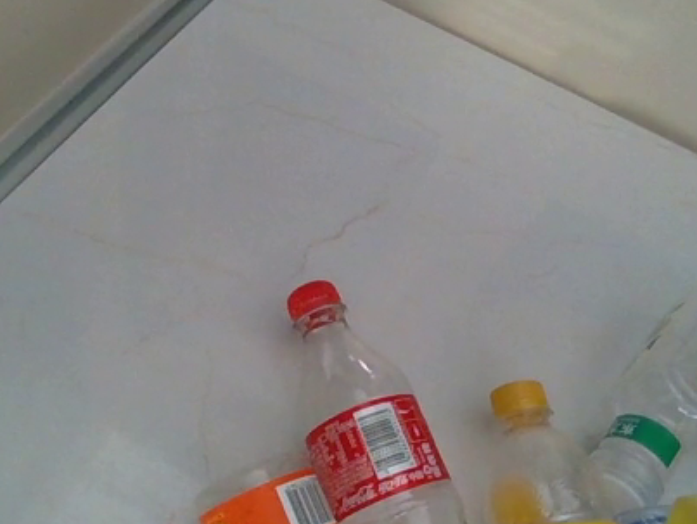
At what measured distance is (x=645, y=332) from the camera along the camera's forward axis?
1.565 ft

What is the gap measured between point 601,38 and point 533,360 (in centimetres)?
29.1

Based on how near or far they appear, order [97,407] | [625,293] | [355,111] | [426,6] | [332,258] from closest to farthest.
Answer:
[97,407]
[332,258]
[625,293]
[355,111]
[426,6]

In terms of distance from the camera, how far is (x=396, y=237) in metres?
0.470

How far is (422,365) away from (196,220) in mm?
171

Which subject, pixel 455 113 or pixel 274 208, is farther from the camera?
pixel 455 113

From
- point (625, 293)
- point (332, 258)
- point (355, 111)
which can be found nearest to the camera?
point (332, 258)

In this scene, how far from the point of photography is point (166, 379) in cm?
37.3

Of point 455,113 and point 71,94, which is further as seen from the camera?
point 455,113

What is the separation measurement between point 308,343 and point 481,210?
0.630 feet

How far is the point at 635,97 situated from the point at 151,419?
479 mm

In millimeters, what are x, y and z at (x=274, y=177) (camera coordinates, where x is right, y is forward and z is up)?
(-52, 473, 59)

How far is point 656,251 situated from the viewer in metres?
0.523

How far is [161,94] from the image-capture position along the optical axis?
1.609 ft

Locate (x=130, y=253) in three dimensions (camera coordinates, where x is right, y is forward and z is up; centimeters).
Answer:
(-13.4, 41.2, 0.5)

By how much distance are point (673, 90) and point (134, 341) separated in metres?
0.475

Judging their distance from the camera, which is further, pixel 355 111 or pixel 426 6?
pixel 426 6

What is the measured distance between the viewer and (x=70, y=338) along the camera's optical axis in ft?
1.221

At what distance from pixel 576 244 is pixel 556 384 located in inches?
4.74

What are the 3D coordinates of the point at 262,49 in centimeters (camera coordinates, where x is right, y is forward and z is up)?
(-6.9, 54.3, 16.9)

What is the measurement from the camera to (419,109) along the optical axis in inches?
21.52

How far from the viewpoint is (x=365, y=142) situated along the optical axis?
51.3 cm

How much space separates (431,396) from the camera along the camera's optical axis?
409 mm
